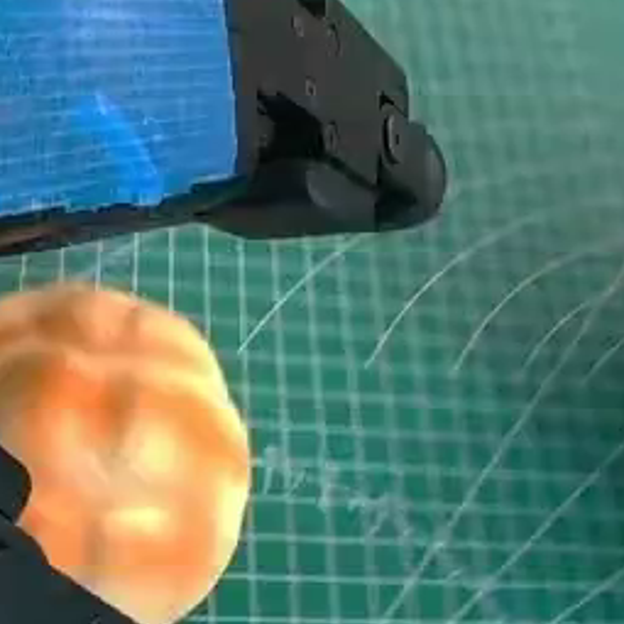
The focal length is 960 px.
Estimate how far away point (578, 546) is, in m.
0.242
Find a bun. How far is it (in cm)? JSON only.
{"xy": [106, 444], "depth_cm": 17.1}
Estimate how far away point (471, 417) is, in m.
0.254
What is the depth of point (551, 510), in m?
0.245
